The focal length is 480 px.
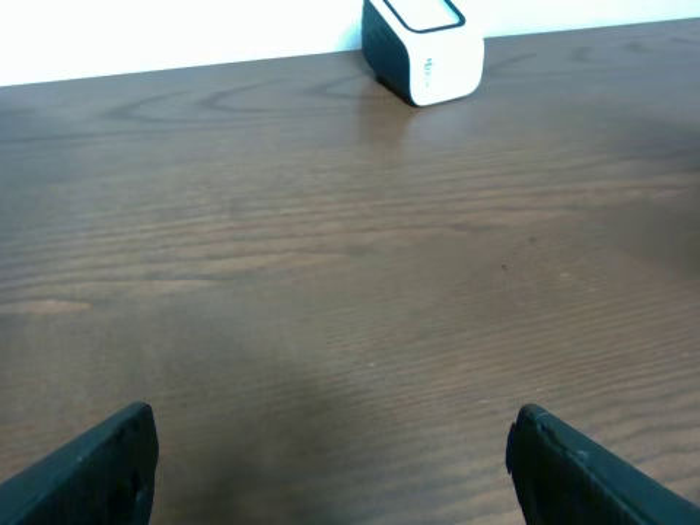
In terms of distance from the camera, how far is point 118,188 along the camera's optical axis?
36.1cm

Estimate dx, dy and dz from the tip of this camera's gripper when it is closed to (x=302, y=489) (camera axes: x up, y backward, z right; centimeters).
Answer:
(-6.6, -11.2, -1.6)

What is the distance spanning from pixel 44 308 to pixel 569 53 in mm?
620

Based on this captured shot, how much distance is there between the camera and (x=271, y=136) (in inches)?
16.72

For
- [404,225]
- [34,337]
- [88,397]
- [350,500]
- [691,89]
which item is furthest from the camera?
[691,89]

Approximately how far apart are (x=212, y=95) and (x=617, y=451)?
450mm

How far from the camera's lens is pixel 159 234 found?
0.33 m

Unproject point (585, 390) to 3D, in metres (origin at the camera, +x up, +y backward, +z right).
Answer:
(-0.066, -0.248, 0.121)

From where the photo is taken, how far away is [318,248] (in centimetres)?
32.0

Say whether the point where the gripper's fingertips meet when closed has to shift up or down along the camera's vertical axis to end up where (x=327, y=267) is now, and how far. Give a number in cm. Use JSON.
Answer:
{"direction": "up", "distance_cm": 3.1}

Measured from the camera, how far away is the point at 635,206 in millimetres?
367

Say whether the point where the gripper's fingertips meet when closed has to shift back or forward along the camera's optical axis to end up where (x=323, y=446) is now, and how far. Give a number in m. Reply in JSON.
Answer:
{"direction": "forward", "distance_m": 0.126}

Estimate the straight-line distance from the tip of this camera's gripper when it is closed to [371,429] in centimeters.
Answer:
14.2

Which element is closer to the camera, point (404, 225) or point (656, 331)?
point (656, 331)

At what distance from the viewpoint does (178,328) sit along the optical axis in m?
0.27

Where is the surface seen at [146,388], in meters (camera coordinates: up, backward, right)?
(-0.065, -0.239, -0.105)

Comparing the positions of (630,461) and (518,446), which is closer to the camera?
(518,446)

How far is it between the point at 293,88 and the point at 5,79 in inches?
12.15

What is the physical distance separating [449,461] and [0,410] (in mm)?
221

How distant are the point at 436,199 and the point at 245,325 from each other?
179 mm

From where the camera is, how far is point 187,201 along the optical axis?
35.2cm

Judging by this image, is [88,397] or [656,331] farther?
[656,331]

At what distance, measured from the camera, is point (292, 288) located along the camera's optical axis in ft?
0.96

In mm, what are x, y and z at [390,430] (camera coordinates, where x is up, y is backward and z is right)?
(-81, -228, 19)

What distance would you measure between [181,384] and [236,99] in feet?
1.07

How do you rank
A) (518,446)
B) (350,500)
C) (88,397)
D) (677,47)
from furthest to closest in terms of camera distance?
(677,47), (88,397), (350,500), (518,446)

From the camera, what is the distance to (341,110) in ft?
1.53
